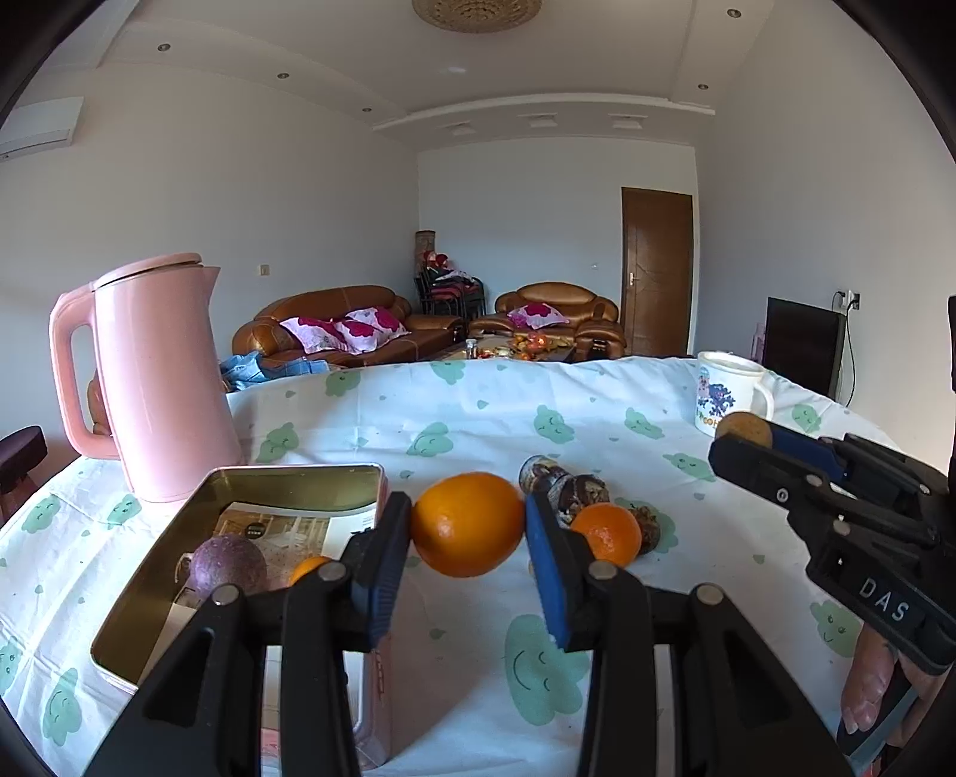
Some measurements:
Can I get the width of the orange at 469,519 in cm? Answer: 3.6
which one closer to camera, the pink kettle or the orange at 469,519? Answer: orange
